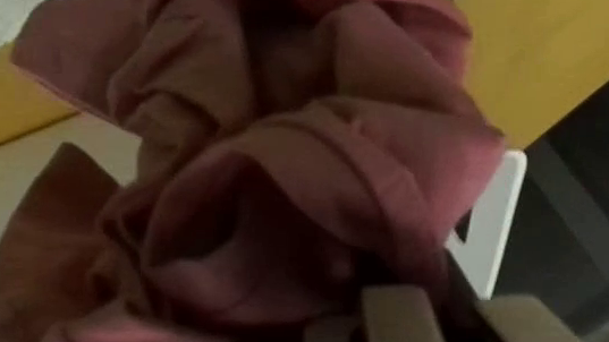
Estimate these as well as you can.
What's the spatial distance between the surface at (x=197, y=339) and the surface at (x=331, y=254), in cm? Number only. 2.8
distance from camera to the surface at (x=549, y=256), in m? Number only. 1.075
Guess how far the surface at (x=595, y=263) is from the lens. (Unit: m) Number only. 1.051
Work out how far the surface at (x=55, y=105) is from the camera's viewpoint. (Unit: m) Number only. 0.526
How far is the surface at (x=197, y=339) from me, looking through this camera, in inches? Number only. 5.8
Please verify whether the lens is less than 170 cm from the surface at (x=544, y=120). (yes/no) Yes.
